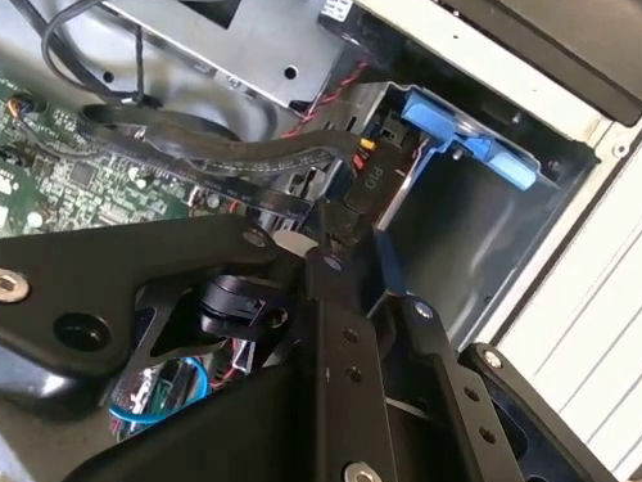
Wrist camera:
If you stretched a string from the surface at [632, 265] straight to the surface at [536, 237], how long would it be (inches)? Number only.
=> 9.3
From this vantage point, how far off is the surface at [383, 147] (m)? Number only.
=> 0.156
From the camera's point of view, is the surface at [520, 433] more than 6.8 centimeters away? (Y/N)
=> Y
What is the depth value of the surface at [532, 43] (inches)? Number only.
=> 5.5
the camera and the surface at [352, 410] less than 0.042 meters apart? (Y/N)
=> N
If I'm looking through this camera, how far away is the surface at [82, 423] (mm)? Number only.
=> 67
